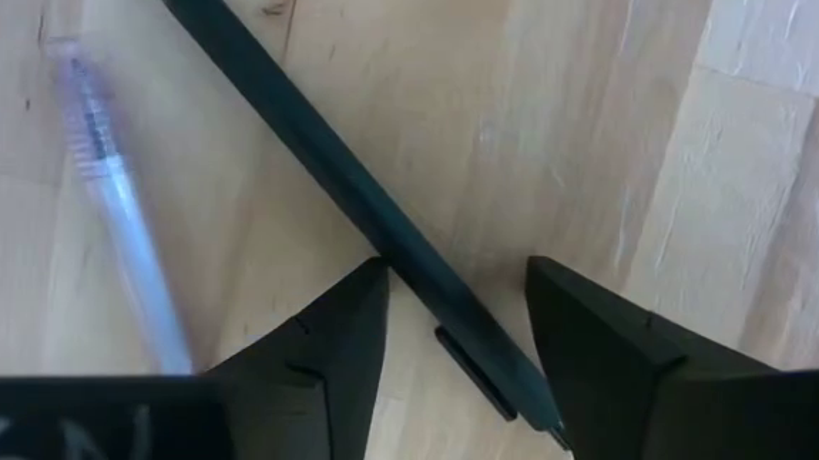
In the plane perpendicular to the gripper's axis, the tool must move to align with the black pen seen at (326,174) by 0.032 m to the left and 0.026 m up.
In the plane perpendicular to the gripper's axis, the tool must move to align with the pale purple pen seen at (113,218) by 0.084 m to the left and 0.015 m up.
